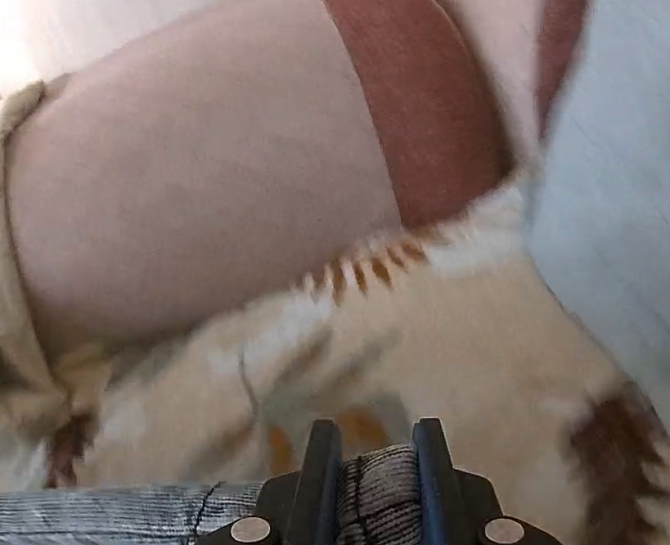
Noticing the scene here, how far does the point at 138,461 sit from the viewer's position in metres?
0.325

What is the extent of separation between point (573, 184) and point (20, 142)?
480 mm

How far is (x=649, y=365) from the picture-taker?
9.42 inches

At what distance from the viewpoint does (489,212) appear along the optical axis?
1.309 ft

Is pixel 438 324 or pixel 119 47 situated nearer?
pixel 438 324

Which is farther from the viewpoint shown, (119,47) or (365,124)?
(119,47)

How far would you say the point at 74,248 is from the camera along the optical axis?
1.286 ft

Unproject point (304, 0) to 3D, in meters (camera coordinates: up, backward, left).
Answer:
(0.250, -0.414, 0.031)

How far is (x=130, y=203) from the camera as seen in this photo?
1.273 ft

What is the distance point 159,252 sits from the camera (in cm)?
39.8

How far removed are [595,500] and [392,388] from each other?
142 mm

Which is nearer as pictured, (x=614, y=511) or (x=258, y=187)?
(x=614, y=511)

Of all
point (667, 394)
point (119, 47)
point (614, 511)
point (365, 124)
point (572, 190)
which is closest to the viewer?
point (614, 511)

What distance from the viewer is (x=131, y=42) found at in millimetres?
540

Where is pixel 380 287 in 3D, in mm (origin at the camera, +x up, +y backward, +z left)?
(-11, -377, -34)

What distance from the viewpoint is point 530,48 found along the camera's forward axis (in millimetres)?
352

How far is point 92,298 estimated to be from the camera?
40.6 centimetres

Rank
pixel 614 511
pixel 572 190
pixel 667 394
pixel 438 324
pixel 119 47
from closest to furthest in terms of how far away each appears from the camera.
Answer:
pixel 614 511 → pixel 667 394 → pixel 572 190 → pixel 438 324 → pixel 119 47

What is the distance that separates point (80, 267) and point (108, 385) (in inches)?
4.11

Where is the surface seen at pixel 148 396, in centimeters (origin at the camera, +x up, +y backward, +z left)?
(-9.7, -37.5, 15.1)

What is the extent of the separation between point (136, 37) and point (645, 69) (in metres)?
0.572

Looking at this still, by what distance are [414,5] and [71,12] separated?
0.431 meters

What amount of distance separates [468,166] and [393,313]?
0.145m
